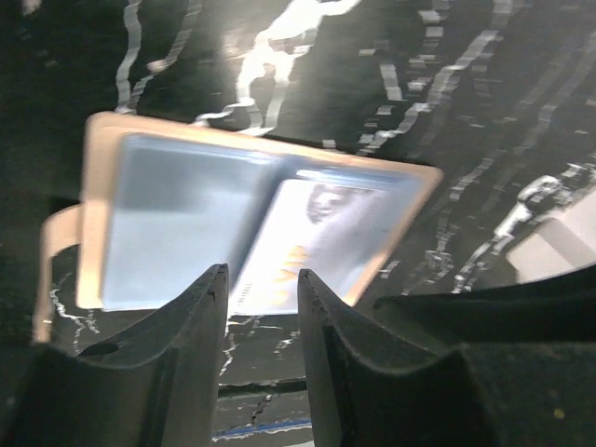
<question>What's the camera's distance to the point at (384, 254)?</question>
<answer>Its depth is about 24 cm.</answer>
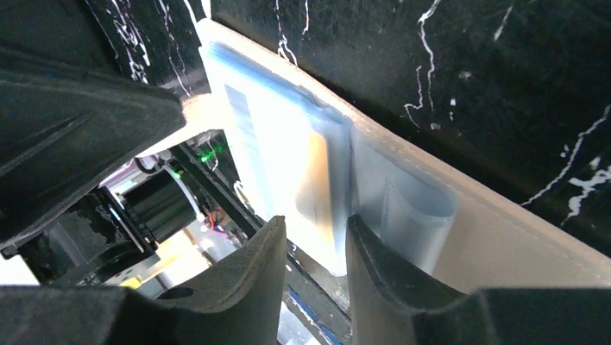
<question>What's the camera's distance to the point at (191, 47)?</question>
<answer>Its depth is about 18 cm.</answer>
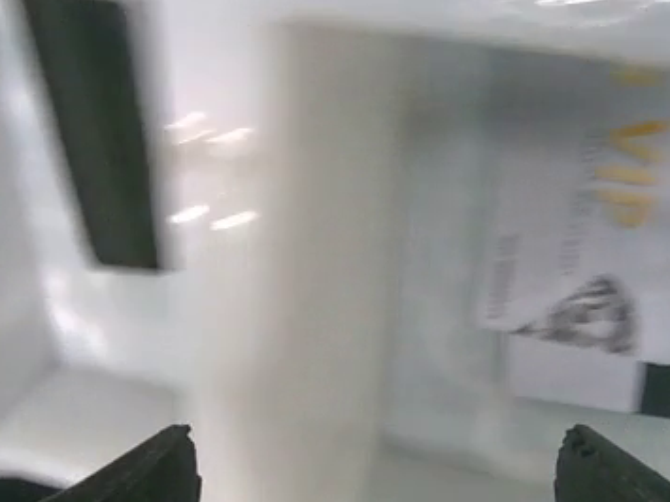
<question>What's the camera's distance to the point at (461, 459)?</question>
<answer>Its depth is about 24 cm.</answer>
